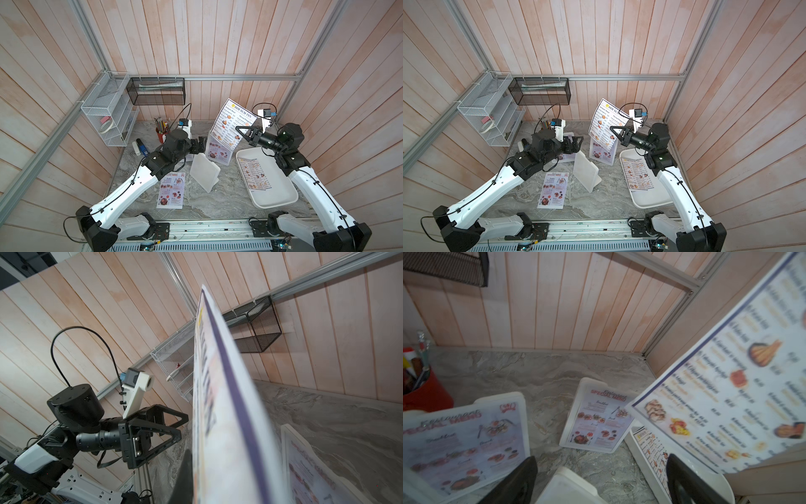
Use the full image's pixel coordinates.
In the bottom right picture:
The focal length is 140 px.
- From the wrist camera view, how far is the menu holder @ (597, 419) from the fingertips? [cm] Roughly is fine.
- 25 centimeters.
